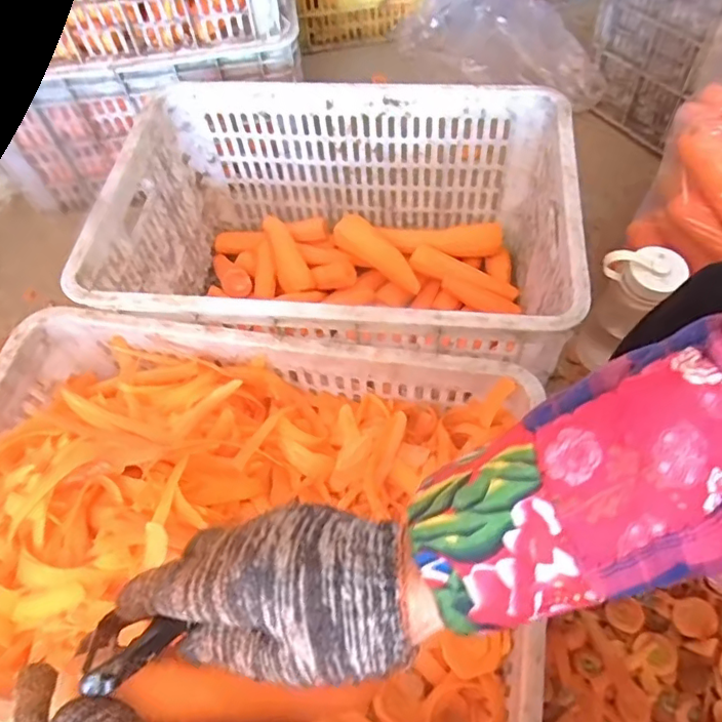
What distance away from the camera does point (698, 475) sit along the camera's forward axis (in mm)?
222

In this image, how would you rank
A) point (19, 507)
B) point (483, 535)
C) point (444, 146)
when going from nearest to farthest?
point (483, 535) → point (19, 507) → point (444, 146)

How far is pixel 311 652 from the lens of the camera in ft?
0.782

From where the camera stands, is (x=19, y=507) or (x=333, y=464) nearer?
(x=19, y=507)

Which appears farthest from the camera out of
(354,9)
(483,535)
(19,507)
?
(354,9)

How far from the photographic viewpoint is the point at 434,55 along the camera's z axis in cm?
116.9

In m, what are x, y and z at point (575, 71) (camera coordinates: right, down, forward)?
(0.385, -0.519, 1.043)

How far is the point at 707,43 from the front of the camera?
860mm

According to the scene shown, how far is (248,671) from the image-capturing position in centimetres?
25.1

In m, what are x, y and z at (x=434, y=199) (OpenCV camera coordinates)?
(0.107, -0.235, 0.847)

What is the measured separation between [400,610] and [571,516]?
81mm

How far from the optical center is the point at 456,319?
0.534 metres

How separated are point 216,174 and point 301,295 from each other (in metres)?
0.218

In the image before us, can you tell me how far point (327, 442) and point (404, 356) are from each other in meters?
0.120

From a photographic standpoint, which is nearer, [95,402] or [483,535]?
[483,535]

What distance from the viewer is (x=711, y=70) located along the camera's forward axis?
87.8cm

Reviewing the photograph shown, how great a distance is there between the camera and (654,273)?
0.670 metres

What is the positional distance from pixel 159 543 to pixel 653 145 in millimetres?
1046

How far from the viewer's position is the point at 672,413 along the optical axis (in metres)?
0.229

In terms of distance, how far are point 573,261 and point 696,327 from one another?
12.61 inches

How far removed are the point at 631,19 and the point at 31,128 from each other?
96.0 centimetres

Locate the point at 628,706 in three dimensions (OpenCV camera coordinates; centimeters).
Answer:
(28.3, 36.5, 61.7)

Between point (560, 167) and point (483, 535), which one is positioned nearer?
point (483, 535)
